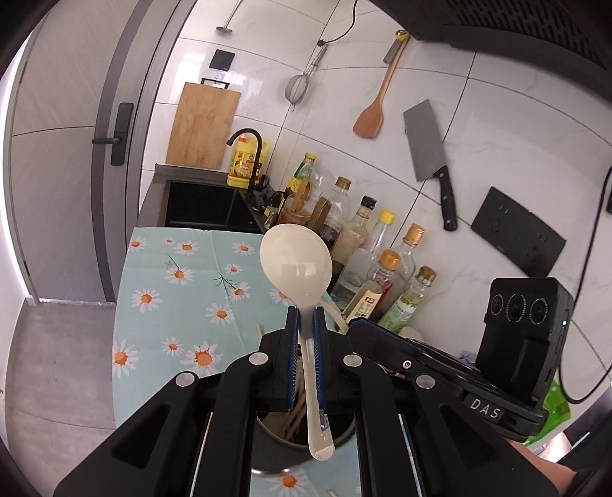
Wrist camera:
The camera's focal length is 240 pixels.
Q: Which one is closer up, the plain white spoon located at (295, 264) or the counter located at (172, 306)?
A: The plain white spoon is closest.
Q: The cleaver located at (428, 149) is how far from the camera?
A: 400 millimetres, roughly.
Q: Which has the lower depth value, the wooden spatula located at (373, 115) or the black utensil cup located at (268, 451)?
A: The black utensil cup is closest.
Q: Which is more close to camera, the surface at (329, 234) or the surface at (216, 103)?
A: The surface at (329, 234) is closer to the camera.
Q: How much extra depth does the surface at (328, 201) have over the surface at (247, 395)?
A: My estimate is 482 millimetres.
Q: Estimate depth: the surface at (145, 375).
A: The depth is 243 millimetres.
Q: Estimate the camera's range to the surface at (314, 442).
A: Roughly 113 millimetres.
Q: Let me know whether the surface at (276, 305) is farther from the camera than 200 millimetres.
A: yep
